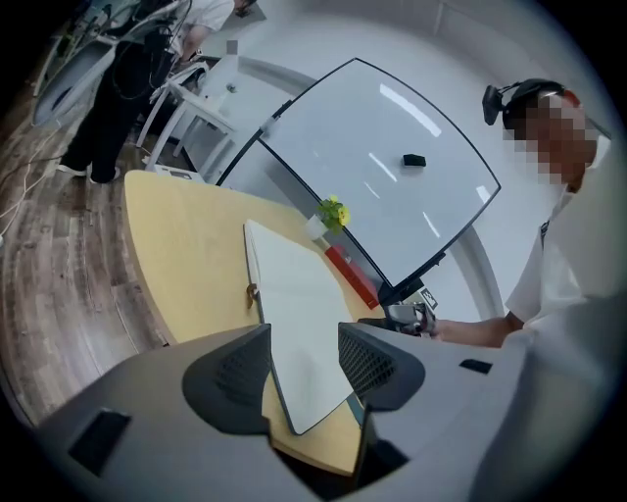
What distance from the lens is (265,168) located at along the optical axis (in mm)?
1129

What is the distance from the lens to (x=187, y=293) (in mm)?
104

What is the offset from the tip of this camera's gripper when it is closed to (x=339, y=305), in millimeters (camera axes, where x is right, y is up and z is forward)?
(47, -57, 180)

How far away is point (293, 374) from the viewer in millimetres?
120

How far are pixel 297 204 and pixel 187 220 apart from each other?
1.001 m

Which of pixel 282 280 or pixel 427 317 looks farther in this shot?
pixel 427 317

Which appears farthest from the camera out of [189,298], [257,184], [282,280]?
[257,184]

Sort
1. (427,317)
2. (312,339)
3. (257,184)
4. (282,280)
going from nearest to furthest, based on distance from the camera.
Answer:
(312,339) → (282,280) → (427,317) → (257,184)

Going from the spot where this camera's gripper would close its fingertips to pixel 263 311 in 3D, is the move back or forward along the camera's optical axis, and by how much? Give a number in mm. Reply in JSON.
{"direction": "forward", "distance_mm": 37}

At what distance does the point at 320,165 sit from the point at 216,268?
751mm

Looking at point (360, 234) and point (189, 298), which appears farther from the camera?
point (360, 234)

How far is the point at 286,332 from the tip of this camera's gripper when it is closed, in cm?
6.7

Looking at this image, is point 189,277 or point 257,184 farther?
point 257,184

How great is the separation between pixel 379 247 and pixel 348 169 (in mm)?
423

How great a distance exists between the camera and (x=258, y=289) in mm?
161

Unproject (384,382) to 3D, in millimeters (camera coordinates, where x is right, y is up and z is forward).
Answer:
(40, -73, 61)

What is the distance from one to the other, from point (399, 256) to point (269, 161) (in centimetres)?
119.3

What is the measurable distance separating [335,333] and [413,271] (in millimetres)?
650

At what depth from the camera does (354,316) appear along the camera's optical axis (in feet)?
1.115

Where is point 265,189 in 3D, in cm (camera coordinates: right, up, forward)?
(-38.7, 51.5, 115.2)

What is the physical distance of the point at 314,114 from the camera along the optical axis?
0.674 meters

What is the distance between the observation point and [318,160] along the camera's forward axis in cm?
71.0

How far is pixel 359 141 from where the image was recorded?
2.104 ft

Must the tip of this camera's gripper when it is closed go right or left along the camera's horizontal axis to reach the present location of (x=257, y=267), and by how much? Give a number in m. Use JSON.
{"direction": "left", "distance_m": 0.078}

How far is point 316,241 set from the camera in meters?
0.535

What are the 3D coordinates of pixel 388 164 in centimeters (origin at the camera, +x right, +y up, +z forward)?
(37.3, 43.0, 62.2)

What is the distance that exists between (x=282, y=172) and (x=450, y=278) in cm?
153.2
